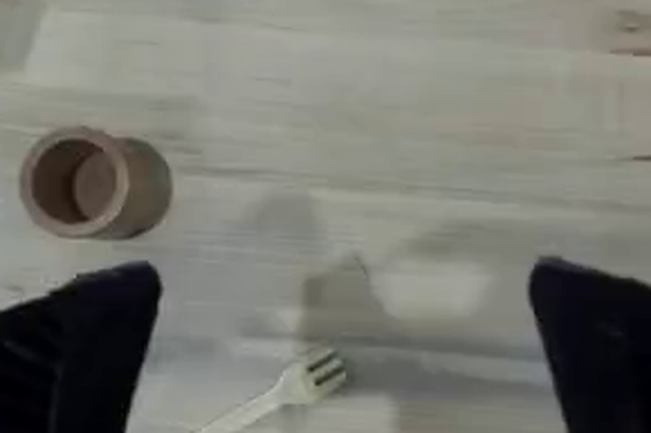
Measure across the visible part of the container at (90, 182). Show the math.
Actual size ≈ 8.1 cm
Edge pixels: (19, 182), (171, 182)
Size in the image = 171 - 19 = 152 px
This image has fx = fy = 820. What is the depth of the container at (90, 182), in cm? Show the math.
Depth = focal length × actual size / size in the image = 820 × 8.1 / 152 = 43.7 cm
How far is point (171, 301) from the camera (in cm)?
47.5
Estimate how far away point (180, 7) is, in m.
0.483
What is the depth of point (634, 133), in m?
0.470
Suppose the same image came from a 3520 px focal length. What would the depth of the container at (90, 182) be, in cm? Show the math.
Depth = focal length × actual size / size in the image = 3520 × 8.1 / 152 = 187.6 cm
